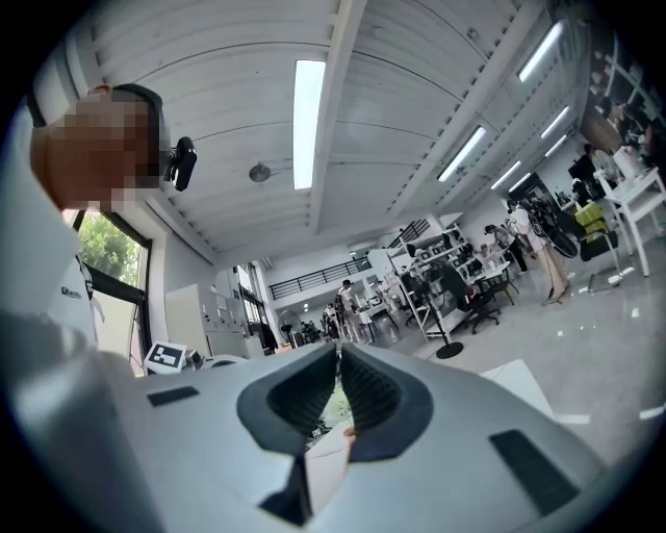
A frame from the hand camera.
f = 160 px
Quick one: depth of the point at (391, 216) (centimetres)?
357.9 cm
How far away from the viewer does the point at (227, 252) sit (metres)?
2.513 m
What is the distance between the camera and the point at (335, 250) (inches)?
199.2 in
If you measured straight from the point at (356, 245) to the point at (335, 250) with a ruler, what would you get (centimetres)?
69.4 cm
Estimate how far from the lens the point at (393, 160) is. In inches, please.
83.0 in
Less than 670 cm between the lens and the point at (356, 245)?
yes
